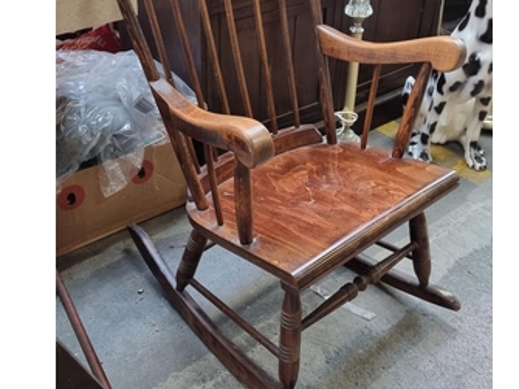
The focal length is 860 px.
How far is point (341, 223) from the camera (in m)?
1.687
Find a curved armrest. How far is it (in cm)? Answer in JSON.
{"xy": [392, 50], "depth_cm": 179.6}
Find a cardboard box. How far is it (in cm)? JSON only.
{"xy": [120, 205], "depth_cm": 220.5}
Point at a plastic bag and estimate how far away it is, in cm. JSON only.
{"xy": [104, 113], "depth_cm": 208.3}
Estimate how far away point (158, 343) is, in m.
1.937
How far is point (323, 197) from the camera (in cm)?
177.3
